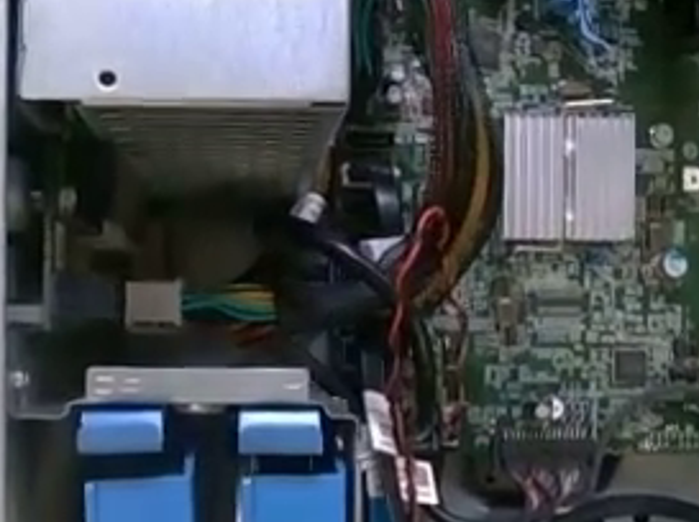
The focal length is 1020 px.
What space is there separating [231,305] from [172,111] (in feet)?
0.273

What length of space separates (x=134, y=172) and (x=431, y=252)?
3.32 inches

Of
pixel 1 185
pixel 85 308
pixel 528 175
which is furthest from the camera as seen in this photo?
pixel 528 175

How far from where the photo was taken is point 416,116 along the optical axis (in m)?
0.344

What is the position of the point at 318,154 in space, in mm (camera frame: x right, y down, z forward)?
(-8, -25, 248)

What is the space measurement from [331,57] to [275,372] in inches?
2.43

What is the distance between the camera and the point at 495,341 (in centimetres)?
34.3

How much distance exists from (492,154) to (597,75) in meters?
0.089

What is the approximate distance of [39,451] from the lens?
0.195m

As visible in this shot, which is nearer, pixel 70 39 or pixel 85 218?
pixel 70 39

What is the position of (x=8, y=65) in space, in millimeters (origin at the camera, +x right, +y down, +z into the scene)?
(-63, -36, 187)

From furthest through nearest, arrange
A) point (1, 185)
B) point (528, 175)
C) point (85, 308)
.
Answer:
point (528, 175) → point (85, 308) → point (1, 185)

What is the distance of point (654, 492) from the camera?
0.356m

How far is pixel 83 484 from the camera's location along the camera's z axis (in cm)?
19.4

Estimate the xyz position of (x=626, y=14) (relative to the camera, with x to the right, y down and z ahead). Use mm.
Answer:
(92, -82, 356)

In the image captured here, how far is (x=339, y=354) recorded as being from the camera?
0.948ft

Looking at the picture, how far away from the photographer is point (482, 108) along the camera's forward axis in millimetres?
278

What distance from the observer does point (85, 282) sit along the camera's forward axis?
8.51 inches

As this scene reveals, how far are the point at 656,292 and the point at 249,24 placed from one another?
0.206 m

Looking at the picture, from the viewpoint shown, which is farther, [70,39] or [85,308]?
[85,308]

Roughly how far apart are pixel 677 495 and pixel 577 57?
0.154 metres

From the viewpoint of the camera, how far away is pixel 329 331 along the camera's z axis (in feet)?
0.940

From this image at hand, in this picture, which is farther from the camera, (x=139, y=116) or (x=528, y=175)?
(x=528, y=175)
